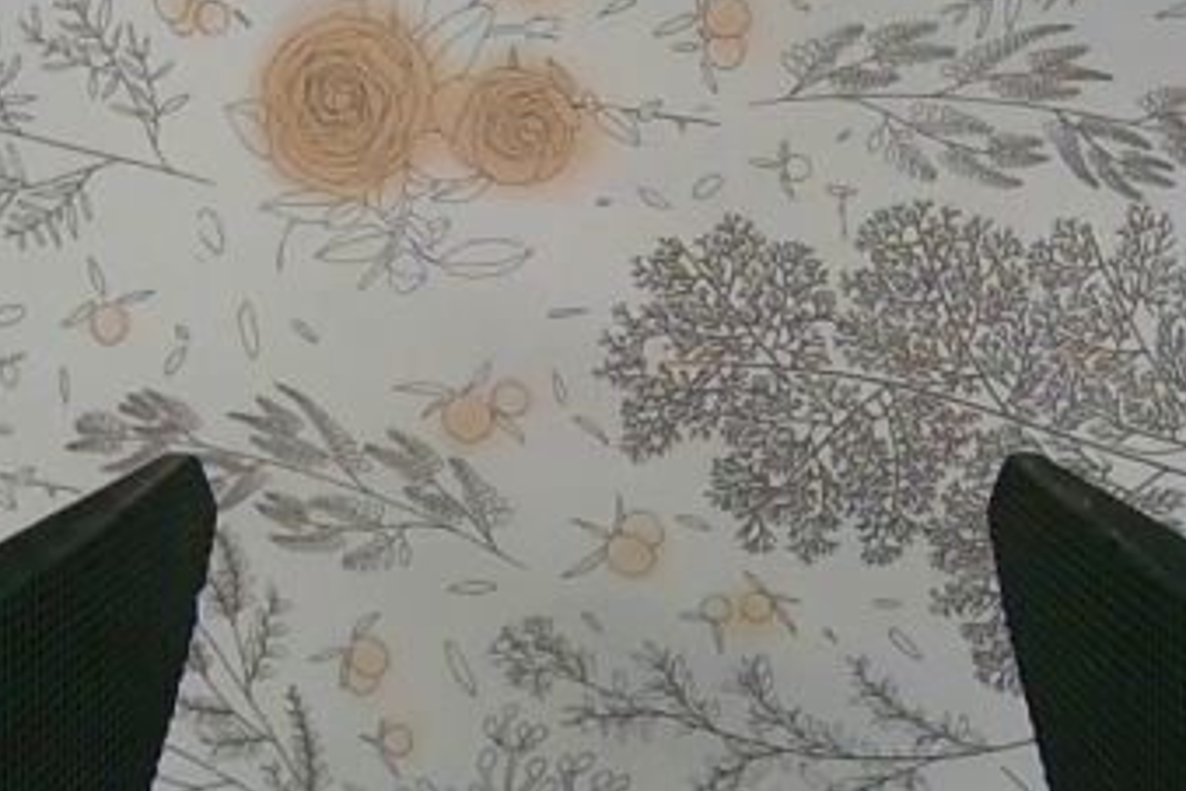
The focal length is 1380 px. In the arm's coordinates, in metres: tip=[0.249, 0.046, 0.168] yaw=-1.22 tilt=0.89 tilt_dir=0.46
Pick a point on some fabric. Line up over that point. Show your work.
Fabric: pixel (596, 19)
Going straight down, the gripper lands at: (700, 403)
Offset right in the image ≈ -0.023 m
Offset up in the image ≈ 0.085 m
Image right, in the arm's axes = (cos(yaw), sin(yaw)) = (cos(-1.22), sin(-1.22)) = (0.344, -0.939)
Image up, in the arm's axes = (-sin(yaw), cos(yaw)) = (0.939, 0.344)
Move = offset right × image right + offset up × image up = -0.023 × (0.344, -0.939) + 0.085 × (0.939, 0.344) = (0.072, 0.051) m
Goal = tip + move = (0.249, 0.046) + (0.072, 0.051) = (0.321, 0.097) m
Distance to move = √(0.072² + 0.051²) = 0.088 m
Lined up already (within 0.02 m)? 0.088 ≥ 0.02, so no
